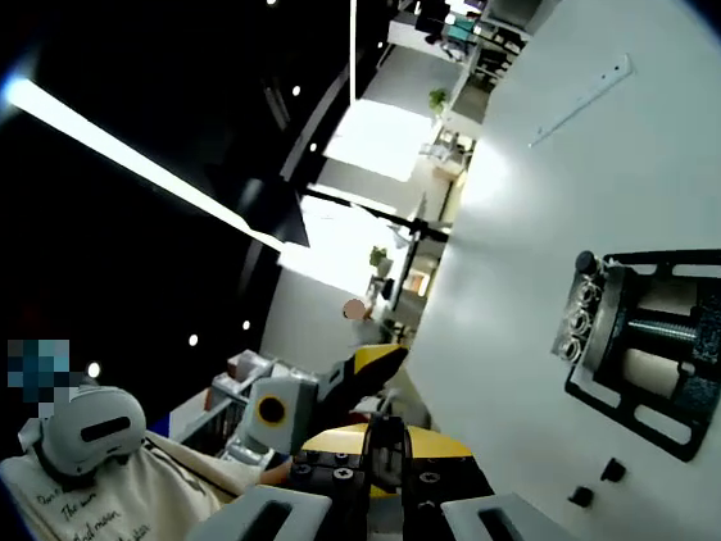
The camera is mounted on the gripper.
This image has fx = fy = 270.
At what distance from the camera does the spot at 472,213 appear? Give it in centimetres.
Roughly 72 cm.

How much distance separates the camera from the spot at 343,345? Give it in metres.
Roughly 4.74 m.

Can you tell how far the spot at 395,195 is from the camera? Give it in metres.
Roughly 4.89 m.

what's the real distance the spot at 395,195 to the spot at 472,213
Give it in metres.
Roughly 4.36 m.

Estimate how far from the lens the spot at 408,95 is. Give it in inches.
Roughly 186 in.

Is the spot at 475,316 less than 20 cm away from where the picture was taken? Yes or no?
No.

